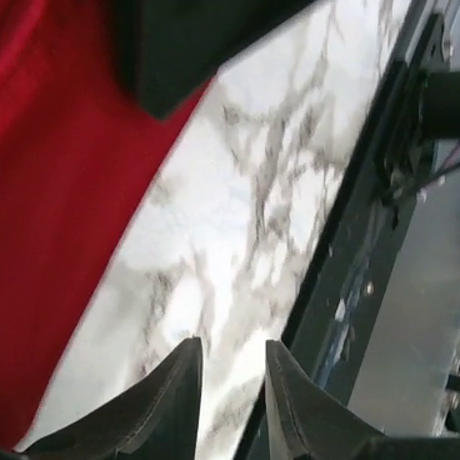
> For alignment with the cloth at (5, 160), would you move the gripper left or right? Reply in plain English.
Should be left.
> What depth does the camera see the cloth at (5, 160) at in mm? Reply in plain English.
Close to 142 mm.
